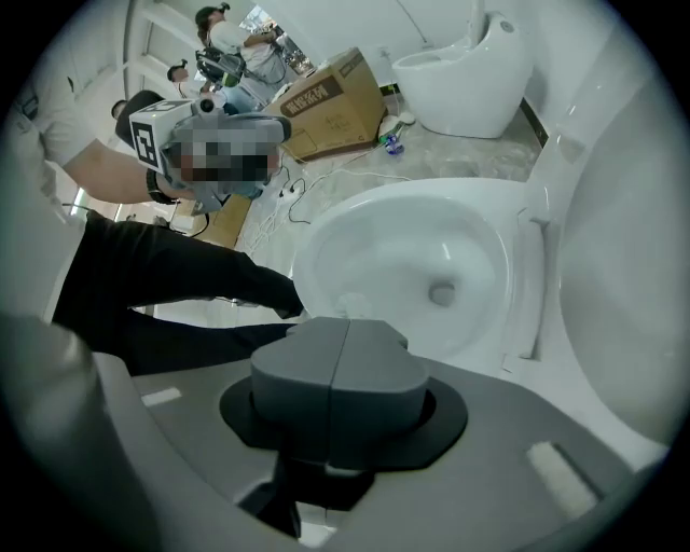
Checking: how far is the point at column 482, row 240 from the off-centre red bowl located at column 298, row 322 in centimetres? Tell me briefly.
I can't spot any off-centre red bowl.

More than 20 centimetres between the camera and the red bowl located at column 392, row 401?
I don't see any red bowl in this image.

